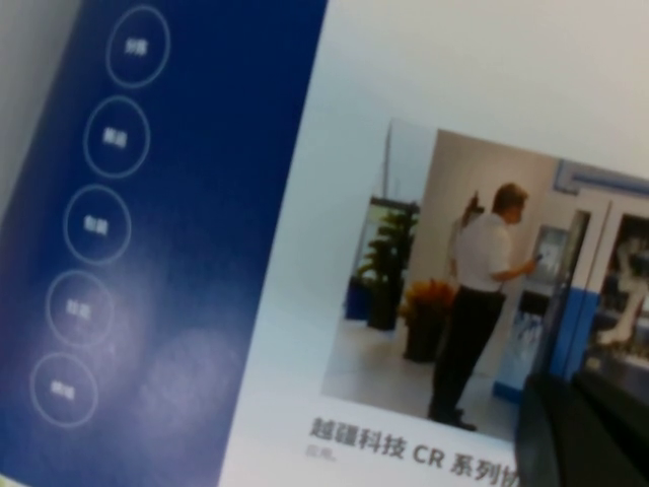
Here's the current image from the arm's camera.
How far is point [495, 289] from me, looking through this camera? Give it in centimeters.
About 12.8cm
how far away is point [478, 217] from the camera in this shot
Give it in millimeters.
About 127mm
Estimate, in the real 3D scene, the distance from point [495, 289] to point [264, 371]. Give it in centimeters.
About 5.1cm
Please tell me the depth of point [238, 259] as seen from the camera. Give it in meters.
About 0.131m
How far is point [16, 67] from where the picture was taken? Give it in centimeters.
About 14.1cm
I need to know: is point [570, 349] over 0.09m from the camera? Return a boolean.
True
